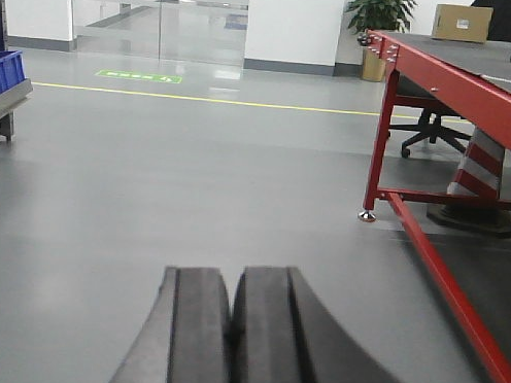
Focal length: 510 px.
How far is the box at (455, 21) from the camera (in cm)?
226.7
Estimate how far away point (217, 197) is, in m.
2.391
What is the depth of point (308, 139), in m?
3.290
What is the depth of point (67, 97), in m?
3.864
